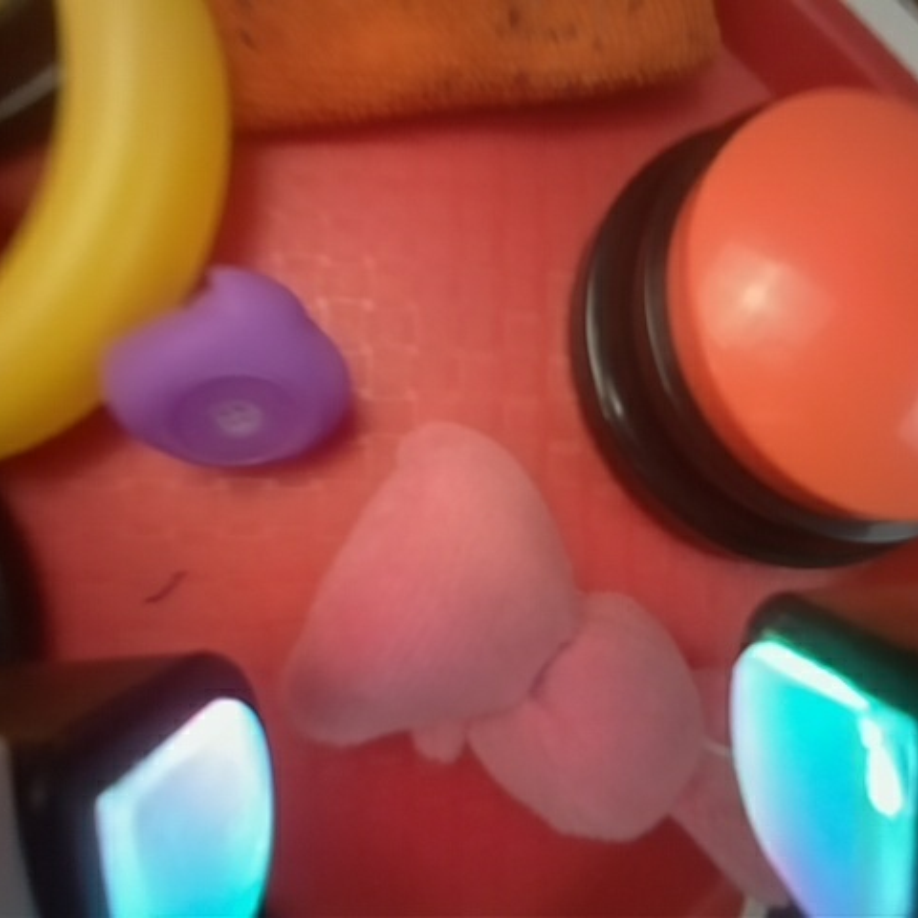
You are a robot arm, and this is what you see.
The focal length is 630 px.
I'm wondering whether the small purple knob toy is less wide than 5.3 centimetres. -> Yep.
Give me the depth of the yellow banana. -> 8.6 centimetres.
